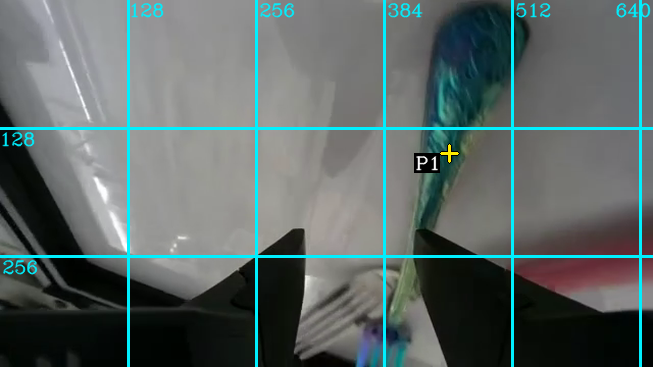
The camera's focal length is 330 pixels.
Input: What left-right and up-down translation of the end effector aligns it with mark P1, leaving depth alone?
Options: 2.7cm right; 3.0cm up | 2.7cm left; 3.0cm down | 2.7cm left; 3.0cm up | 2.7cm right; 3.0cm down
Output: 2.7cm right; 3.0cm up
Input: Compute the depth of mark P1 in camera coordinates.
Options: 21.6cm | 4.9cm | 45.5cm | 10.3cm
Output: 10.3cm
